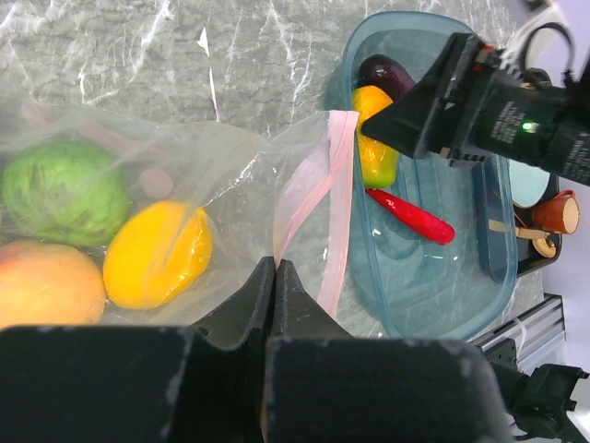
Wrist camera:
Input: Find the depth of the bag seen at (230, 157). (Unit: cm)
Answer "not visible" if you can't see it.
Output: 34.6
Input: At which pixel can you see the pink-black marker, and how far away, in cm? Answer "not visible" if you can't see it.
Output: not visible
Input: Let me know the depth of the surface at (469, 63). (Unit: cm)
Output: 27.4
